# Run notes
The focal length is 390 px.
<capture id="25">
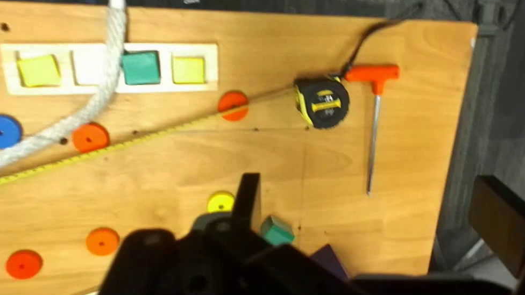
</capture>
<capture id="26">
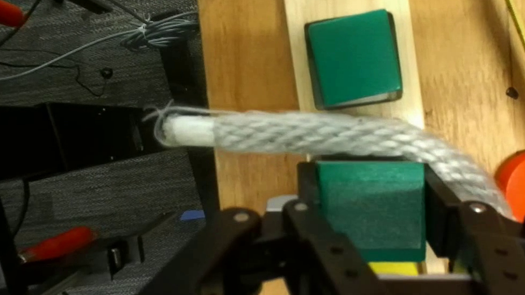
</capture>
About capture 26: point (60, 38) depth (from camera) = 1.139 metres
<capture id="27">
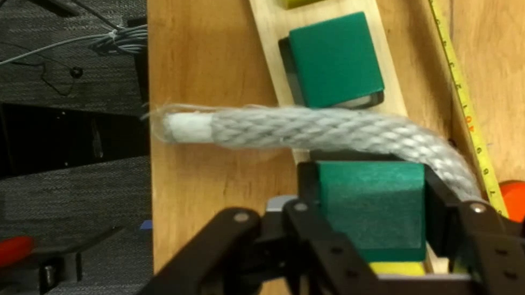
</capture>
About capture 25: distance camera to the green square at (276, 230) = 0.537 metres
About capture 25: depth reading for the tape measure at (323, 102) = 0.469 metres
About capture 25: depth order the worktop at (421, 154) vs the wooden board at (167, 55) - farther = the worktop
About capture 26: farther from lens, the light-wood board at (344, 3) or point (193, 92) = point (193, 92)
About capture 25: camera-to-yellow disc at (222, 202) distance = 0.525 metres
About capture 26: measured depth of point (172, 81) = 1.076 metres
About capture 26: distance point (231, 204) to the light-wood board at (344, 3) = 0.107 metres
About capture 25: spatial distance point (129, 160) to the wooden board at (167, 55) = 0.137 metres
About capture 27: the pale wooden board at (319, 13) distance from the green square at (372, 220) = 0.091 metres
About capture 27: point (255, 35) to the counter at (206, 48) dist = 0.023 metres
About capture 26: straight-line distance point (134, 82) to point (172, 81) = 0.116 metres
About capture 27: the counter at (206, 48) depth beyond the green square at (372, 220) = 0.044 metres
